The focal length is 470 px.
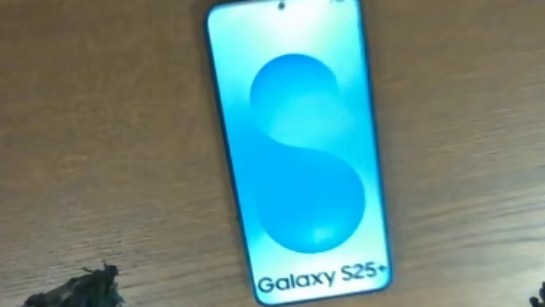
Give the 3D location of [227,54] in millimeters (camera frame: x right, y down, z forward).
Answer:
(-22, -49, 236)

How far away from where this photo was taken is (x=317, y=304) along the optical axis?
0.269 m

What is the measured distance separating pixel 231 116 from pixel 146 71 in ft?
0.164

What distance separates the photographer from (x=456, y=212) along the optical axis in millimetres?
253

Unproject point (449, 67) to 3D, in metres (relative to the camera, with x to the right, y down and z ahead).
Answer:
(0.094, -0.046, 0.238)

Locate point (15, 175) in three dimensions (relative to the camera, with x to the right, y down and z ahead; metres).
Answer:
(-0.133, 0.011, 0.265)

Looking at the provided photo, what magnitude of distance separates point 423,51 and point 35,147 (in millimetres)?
209

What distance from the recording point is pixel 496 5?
0.753 feet

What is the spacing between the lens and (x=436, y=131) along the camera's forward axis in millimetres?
245

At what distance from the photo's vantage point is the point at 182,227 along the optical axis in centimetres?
26.5

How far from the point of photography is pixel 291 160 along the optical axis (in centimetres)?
24.2

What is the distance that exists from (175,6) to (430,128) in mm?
147

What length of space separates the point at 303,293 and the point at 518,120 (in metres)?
0.151

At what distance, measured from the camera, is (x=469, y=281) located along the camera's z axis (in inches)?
10.27

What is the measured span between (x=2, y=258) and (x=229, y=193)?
5.04 inches

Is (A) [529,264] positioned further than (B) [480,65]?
Yes

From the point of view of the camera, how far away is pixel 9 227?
27.1 centimetres

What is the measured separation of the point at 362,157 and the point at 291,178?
1.49 inches

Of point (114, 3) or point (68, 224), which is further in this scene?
point (68, 224)

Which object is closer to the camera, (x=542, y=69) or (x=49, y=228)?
(x=542, y=69)

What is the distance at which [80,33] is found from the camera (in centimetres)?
24.8
